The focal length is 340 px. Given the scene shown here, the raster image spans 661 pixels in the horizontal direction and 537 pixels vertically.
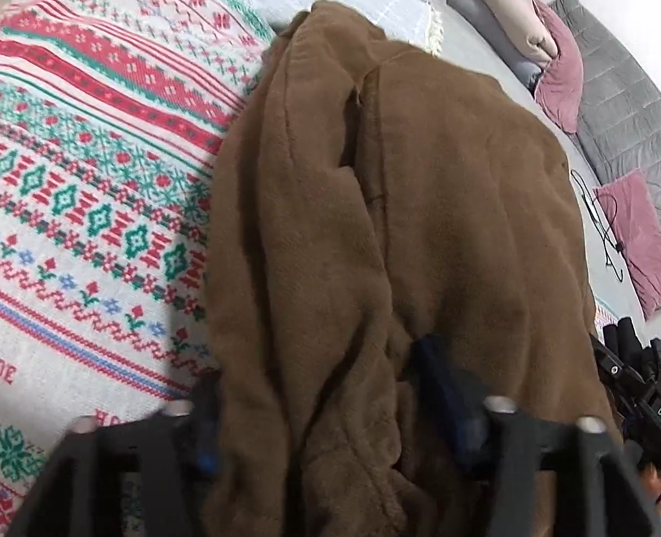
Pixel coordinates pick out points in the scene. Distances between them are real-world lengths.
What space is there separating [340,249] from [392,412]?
0.051 metres

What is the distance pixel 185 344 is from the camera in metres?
0.096

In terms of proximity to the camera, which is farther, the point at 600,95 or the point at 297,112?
the point at 600,95

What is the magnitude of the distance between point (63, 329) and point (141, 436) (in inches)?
1.60

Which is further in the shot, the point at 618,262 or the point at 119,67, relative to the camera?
the point at 618,262

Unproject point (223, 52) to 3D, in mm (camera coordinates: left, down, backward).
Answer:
(63, -123, -156)

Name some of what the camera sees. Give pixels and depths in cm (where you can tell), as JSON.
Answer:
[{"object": "big brown coat", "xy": [381, 253]}, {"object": "bed", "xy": [478, 54]}, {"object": "blanket", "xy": [67, 176], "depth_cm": 8.7}]

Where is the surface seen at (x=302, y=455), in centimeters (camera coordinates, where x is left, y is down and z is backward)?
(0.8, 5.1, -8.2)

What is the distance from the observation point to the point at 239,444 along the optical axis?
0.081 meters

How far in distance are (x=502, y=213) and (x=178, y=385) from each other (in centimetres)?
12.6

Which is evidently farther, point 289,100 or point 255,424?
point 289,100

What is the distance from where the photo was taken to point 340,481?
7.8 cm

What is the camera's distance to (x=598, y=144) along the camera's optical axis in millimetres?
1203

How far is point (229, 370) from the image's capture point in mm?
89

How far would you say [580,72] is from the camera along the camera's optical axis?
3.486 feet

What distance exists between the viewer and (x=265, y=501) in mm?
76

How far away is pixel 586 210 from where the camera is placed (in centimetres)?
75.5

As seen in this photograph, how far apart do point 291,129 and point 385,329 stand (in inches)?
2.80
